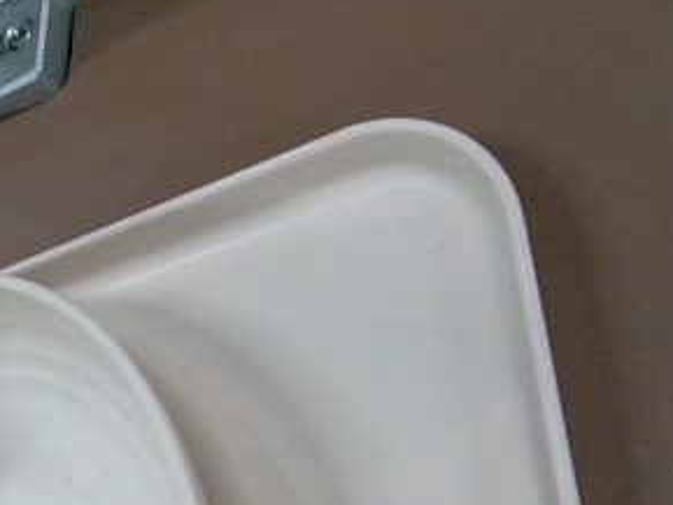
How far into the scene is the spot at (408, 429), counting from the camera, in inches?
6.8 in
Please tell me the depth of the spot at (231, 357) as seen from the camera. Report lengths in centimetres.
20.0 cm
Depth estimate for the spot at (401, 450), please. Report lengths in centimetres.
17.1 cm
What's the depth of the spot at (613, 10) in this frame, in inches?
7.6 in
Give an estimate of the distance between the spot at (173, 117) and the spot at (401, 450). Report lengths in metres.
0.121 m
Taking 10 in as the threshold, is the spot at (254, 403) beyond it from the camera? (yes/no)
No
